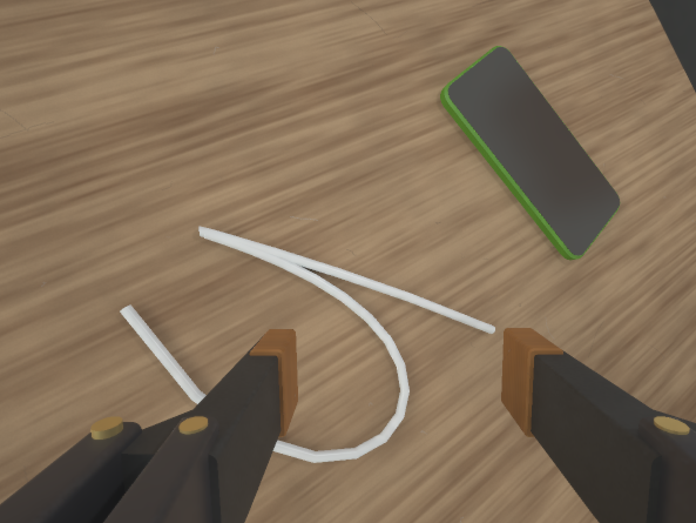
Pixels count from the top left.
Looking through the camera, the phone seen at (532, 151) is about 25.5 cm away.
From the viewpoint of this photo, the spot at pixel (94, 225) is 17.9 cm away.
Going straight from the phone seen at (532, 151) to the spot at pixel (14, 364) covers 30.9 cm.
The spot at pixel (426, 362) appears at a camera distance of 21.8 cm.
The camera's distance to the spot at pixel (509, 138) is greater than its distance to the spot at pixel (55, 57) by 6.6 cm.
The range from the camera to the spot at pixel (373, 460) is 20.1 cm.
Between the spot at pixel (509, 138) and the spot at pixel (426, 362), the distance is 16.0 cm.
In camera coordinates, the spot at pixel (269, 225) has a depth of 20.3 cm.
